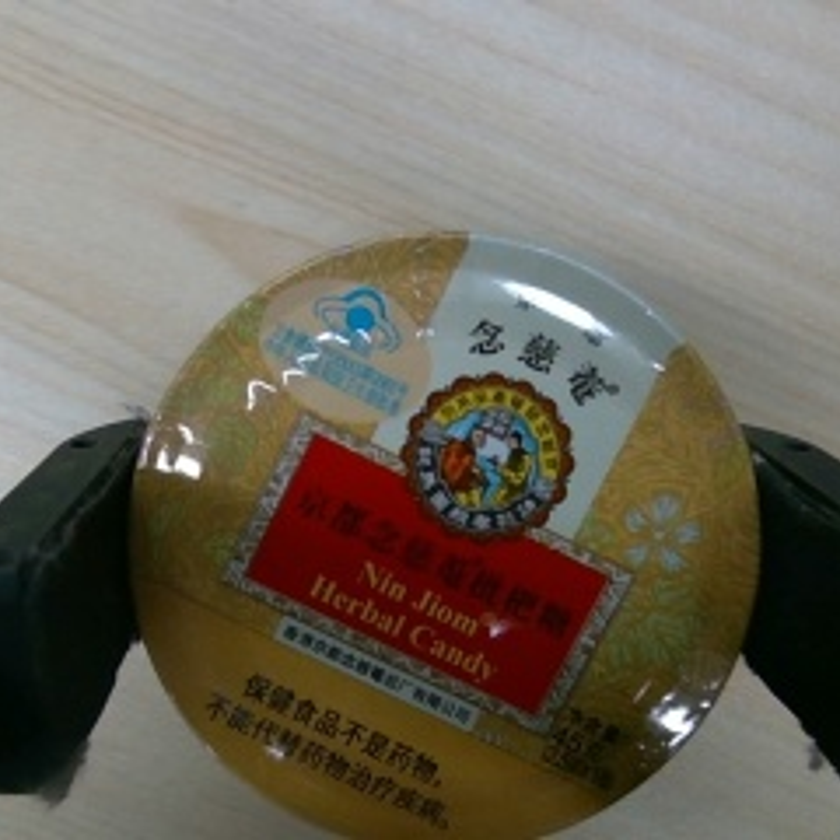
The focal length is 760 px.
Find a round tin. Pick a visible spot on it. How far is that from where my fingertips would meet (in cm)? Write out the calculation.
Where the fingertips would meet: pixel (422, 463), depth ≈ 11.2 cm
Round tin: pixel (442, 495), depth ≈ 7.1 cm
Forward = object depth − fingertip depth = 7.1 − 11.2 = -4.1 cm
Right of the fingertips ≈ -0.1 cm
Down from the fingertips ≈ 0.1 cm
Straight-line distance = √(forward² + right² + down²) = √((-4.1)² + (-0.1)² + 0.1²) = 4.1 cm
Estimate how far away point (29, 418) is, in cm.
12.3
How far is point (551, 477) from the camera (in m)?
0.07
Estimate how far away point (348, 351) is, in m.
0.07
